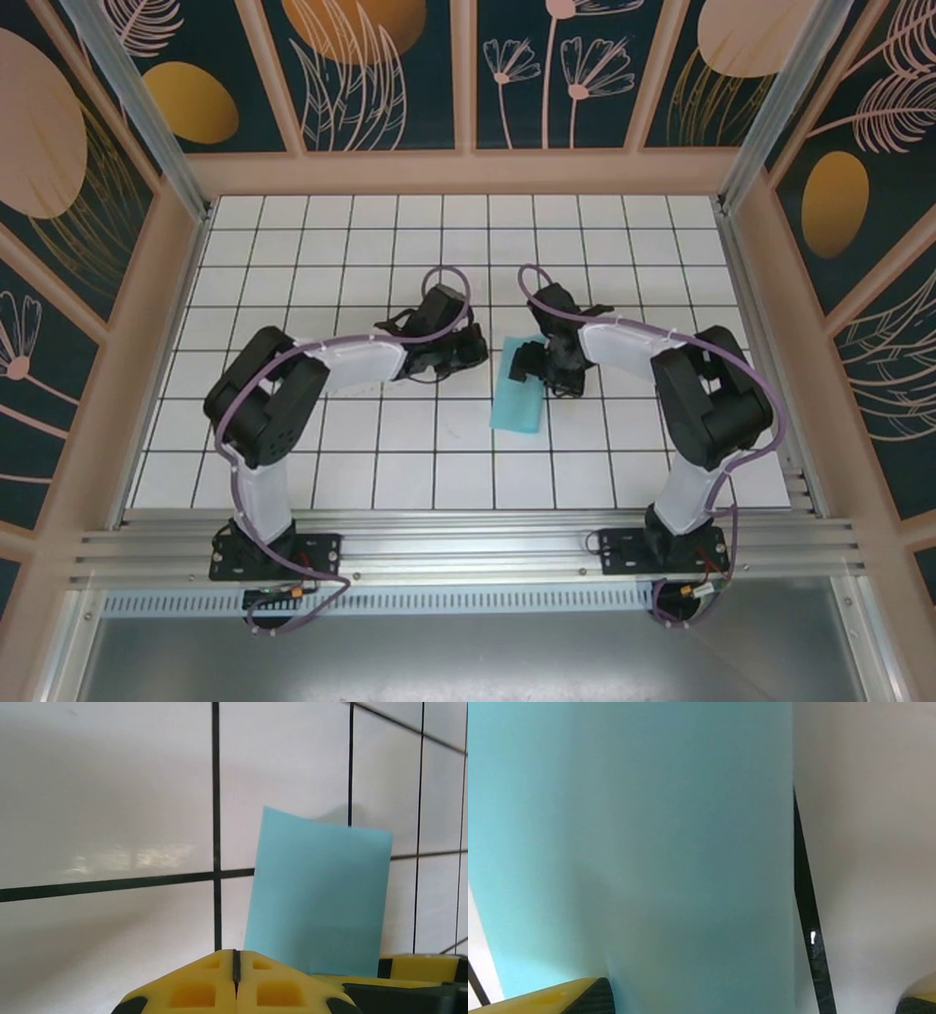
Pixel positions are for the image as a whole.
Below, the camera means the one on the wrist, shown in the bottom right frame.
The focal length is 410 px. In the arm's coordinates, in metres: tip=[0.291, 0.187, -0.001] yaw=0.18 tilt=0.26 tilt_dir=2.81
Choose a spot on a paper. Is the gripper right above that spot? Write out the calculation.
Paper: pixel (636, 801)
Spot straight below the gripper: (765, 996)
Error right in the image ≈ -0.022 m
Error up in the image ≈ 0.047 m
Image right, in the arm's axes = (cos(yaw), sin(yaw)) = (cos(0.18), sin(0.18)) = (0.984, 0.179)
Image up, in the arm's axes = (-sin(yaw), cos(yaw)) = (-0.179, 0.984)
Move = error right × image right + error up × image up = -0.022 × (0.984, 0.179) + 0.047 × (-0.179, 0.984) = (-0.030, 0.042) m
New position = tip + move = (0.291, 0.187) + (-0.030, 0.042) = (0.261, 0.229) m
Length of the move = √((-0.030)² + 0.042²) = 0.052 m
Lined up (within 0.02 m)? 0.052 ≥ 0.02, so no
